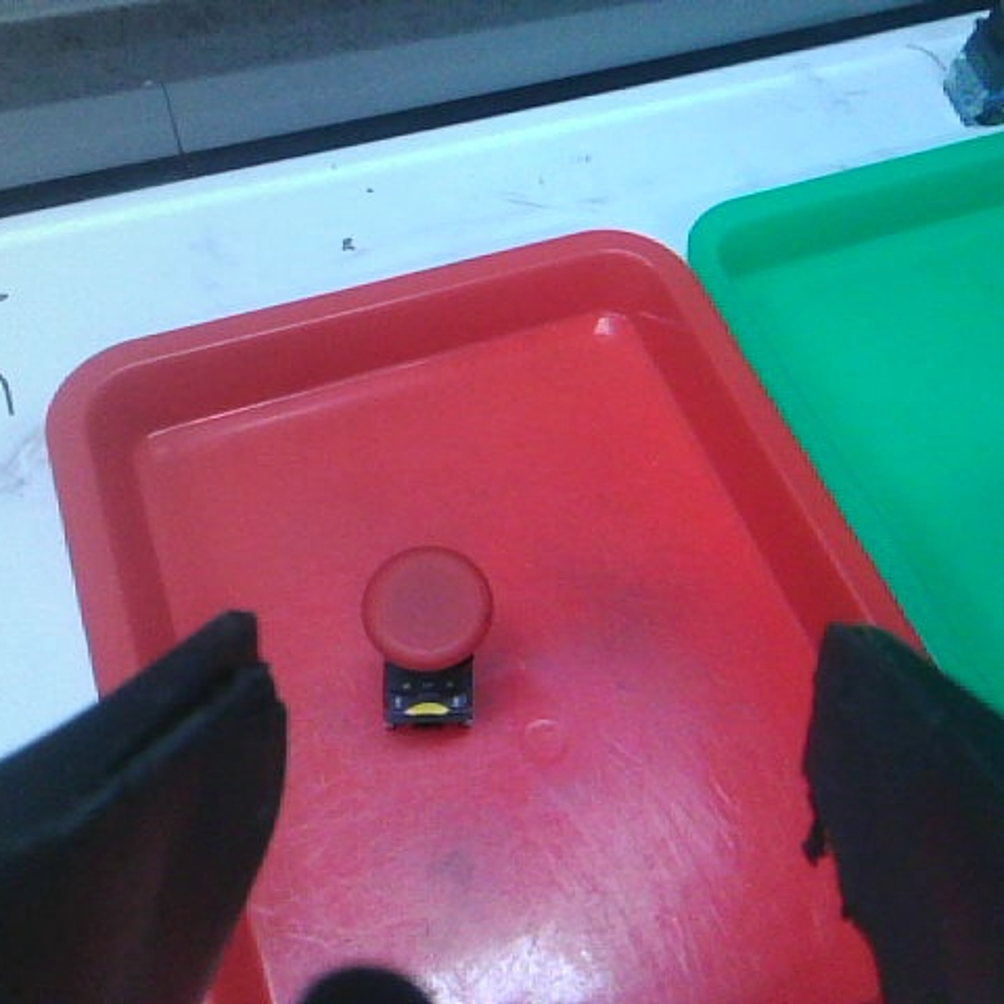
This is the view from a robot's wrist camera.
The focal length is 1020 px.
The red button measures 4 centimetres across.
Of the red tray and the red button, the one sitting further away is the red tray.
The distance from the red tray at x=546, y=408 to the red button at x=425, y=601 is 15 centimetres.
